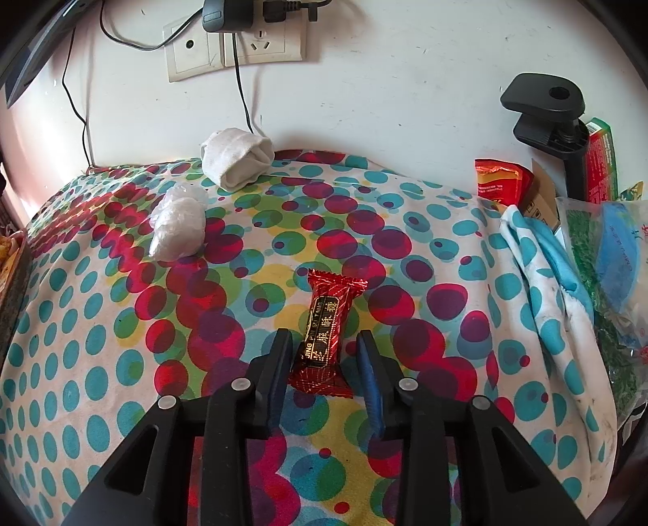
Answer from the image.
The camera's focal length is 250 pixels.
What depth does the camera see the point at (276, 223) at?
189 millimetres
Tell me the distance from the viewpoint to the point at (240, 293).
148 millimetres
State how much farther from the camera the point at (185, 160) is than the point at (328, 410).
174 millimetres
Depth estimate for the point at (397, 408), please.
71 millimetres
distance camera the point at (170, 391)
106 millimetres
Need depth of the point at (407, 92) from the camera.
179 millimetres
Give an estimate of the distance between the point at (240, 293) and the point at (397, 408).
113 millimetres
